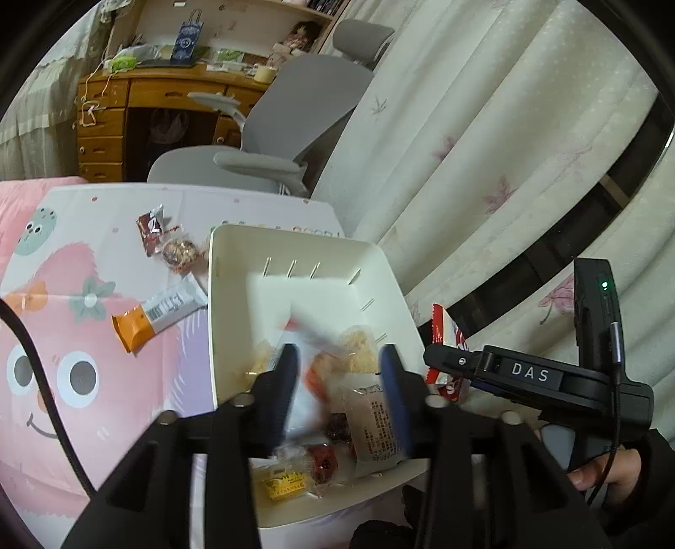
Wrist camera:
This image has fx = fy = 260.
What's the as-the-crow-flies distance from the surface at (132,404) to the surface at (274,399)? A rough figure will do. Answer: about 25 centimeters
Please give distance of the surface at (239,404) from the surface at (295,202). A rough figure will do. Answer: about 51 centimeters
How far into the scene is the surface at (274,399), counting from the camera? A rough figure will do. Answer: about 8 centimeters
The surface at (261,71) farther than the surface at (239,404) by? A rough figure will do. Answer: about 76 centimeters
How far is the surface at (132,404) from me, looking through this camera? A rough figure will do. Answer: about 19 centimeters
